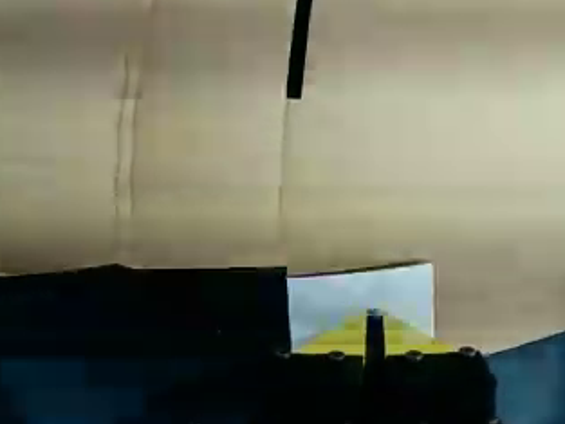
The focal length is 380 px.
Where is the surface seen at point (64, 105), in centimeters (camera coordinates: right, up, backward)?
(-6.4, 2.7, -9.3)

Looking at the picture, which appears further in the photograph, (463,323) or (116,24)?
(463,323)

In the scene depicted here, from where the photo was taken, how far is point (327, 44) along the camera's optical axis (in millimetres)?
100

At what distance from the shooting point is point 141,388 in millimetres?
102

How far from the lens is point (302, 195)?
0.103 m

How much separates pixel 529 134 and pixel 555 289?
0.211ft

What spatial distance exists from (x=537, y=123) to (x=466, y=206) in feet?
0.147

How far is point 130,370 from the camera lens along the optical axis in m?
0.101

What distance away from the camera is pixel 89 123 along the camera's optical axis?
95 mm

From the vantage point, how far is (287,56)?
0.099 meters

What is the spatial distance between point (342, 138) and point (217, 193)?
0.037m

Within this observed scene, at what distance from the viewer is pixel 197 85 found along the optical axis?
0.317ft

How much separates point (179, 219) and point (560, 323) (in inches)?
5.94

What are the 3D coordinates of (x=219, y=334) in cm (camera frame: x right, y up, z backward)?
(-1.9, -3.4, -10.4)

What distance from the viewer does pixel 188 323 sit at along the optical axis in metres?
0.102

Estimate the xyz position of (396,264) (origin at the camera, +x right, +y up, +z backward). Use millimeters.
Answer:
(33, -16, -109)

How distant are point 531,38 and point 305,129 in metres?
0.096

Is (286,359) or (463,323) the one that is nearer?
(286,359)

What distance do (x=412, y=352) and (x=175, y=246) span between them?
0.215ft

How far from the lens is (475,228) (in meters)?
0.112
